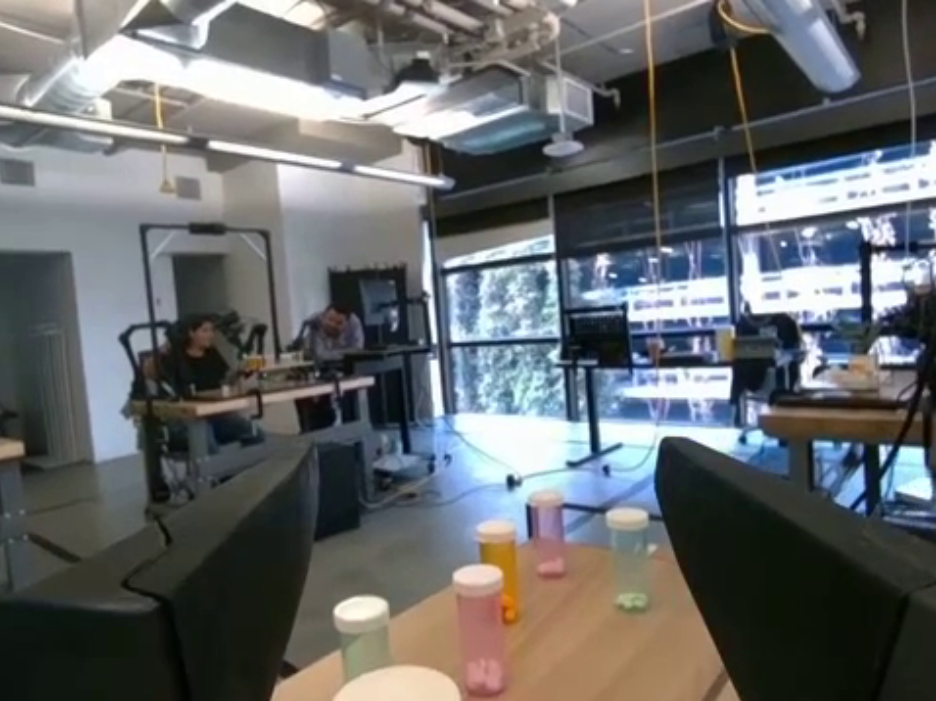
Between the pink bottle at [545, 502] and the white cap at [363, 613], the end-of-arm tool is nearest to the white cap.
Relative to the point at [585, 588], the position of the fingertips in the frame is higher.
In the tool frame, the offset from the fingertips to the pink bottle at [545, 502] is 7.8 cm to the right, 21.0 cm down and 31.7 cm forward.
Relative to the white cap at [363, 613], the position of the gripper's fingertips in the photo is higher.
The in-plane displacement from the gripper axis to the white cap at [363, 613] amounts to 4.1 cm to the left and 16.2 cm down.
